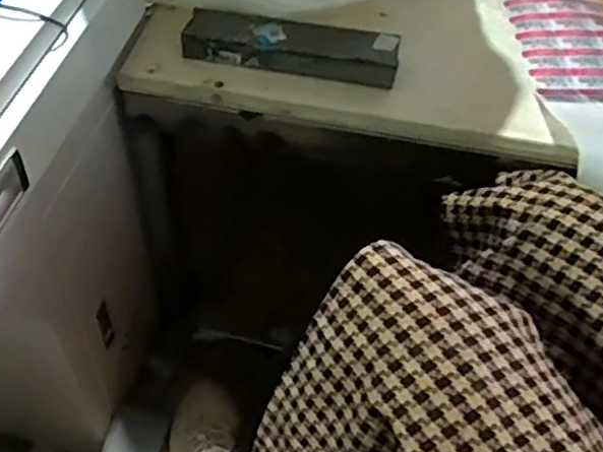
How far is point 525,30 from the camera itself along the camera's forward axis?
688 mm

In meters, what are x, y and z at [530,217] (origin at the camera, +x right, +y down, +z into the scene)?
(0.154, -0.006, 0.500)

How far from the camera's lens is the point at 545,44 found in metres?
0.677

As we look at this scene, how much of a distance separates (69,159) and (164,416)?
0.401 m

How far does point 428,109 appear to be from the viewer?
612mm

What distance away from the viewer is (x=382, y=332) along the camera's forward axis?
42.8 centimetres

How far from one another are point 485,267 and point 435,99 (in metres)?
0.176

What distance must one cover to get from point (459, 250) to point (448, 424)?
194mm

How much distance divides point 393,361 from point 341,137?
0.884 ft

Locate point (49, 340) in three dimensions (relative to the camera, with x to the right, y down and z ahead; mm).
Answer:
(-253, 117, 647)

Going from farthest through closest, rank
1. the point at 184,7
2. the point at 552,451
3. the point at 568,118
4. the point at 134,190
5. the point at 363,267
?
the point at 134,190, the point at 184,7, the point at 568,118, the point at 363,267, the point at 552,451

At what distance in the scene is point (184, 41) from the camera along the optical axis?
0.621m

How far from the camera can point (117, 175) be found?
69.5cm

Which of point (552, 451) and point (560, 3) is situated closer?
point (552, 451)

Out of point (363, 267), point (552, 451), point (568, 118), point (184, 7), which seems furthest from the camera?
point (184, 7)

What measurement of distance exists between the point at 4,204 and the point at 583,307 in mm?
397

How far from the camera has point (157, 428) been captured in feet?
2.719

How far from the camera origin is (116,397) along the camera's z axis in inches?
33.15

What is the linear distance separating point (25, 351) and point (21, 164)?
10.80 inches

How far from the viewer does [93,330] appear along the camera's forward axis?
725mm

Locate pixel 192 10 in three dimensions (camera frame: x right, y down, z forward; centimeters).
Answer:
(-10.7, -21.4, 65.0)

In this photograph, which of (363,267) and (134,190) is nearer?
(363,267)

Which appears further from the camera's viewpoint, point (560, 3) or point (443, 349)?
point (560, 3)
